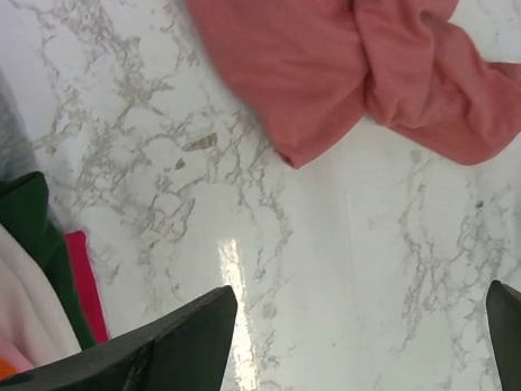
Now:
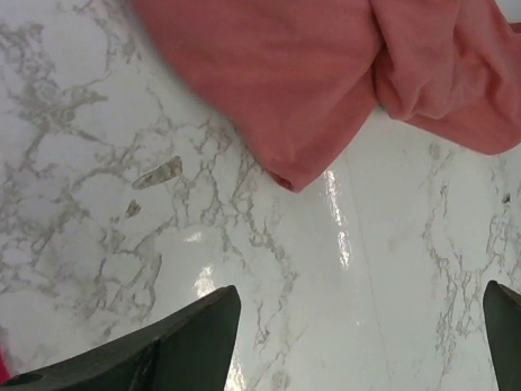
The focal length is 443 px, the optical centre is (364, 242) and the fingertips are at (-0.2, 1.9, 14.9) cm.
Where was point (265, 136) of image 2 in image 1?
[276, 125]
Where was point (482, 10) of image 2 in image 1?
[462, 50]
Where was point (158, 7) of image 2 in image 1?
[214, 32]
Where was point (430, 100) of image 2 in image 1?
[406, 112]
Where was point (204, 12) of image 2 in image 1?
[243, 38]
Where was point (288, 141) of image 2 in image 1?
[293, 130]
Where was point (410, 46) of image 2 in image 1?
[389, 70]
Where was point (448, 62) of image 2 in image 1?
[424, 85]
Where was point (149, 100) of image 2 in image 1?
[201, 92]
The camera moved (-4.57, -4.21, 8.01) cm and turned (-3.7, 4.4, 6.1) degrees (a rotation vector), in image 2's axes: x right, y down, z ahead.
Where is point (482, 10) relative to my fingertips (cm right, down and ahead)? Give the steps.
In image 1: (462, 50)
Lens distortion: small
Corrected for the turn = (462, 50) rotated by (3.7, -4.4, -6.1) degrees = (407, 10)
Disparity in x = 407 - 482 = -75 px
Pixels from centre = 407 - 364 = 43 px
Depth = (focal length * move right - pixels from centre * move ahead) / disparity = (443 * (-4.57) - 43 * 8.01) / (-75) = (-2024.51 - 344.43) / (-75) = -2368.94 / (-75) = 31.6 cm
Right of the camera ~ 8.5 cm
Down from the camera ~ -16.7 cm
From the fingertips = (right, down, depth) - fingertips = (8.5, -16.7, 31.6) - (-0.2, 1.9, 14.9) = (8.7, -18.6, 16.7) cm
Is that point where the fingertips would close? no
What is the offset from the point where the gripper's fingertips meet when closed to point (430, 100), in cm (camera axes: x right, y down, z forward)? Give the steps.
In image 1: (406, 112)
Lens distortion: small
Corrected for the turn = (406, 112) rotated by (3.7, -4.4, -6.1) degrees = (357, 79)
Disparity in x = 357 - 430 = -73 px
Pixels from centre = 357 - 364 = -7 px
Depth = (focal length * move right - pixels from centre * move ahead) / disparity = (443 * (-4.57) - (-7) * 8.01) / (-73) = (-2024.51 - (-56.07)) / (-73) = -1968.44 / (-73) = 27.0 cm
Right of the camera = (x - centre x) * depth / focal length = (430 - 364) * 27.0 / 443 = 4.0 cm
Down from the camera = (y - centre y) * depth / focal length = (100 - 242) * 27.0 / 443 = -8.7 cm
From the fingertips = (right, down, depth) - fingertips = (4.0, -8.7, 27.0) - (-0.2, 1.9, 14.9) = (4.2, -10.6, 12.1) cm
Is that point where the fingertips would close? no
